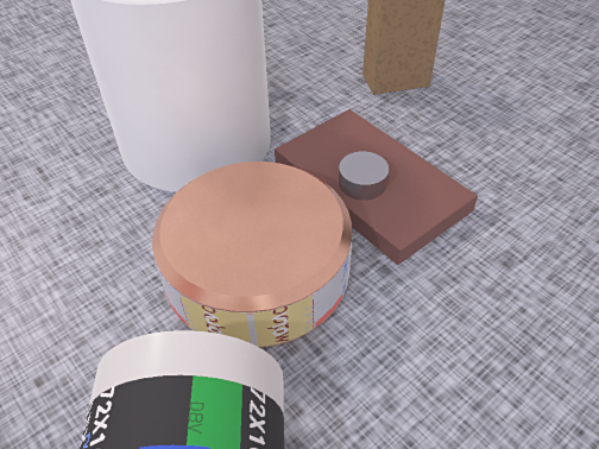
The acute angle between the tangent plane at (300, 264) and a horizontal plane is 0°.
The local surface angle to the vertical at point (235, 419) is 53°.
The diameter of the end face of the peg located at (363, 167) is 0.024m.
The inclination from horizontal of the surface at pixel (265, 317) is 90°.
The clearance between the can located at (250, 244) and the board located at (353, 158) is 0.011m.
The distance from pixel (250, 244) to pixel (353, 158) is 0.083m.
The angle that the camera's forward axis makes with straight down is 43°.
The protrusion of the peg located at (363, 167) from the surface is 0.010m.
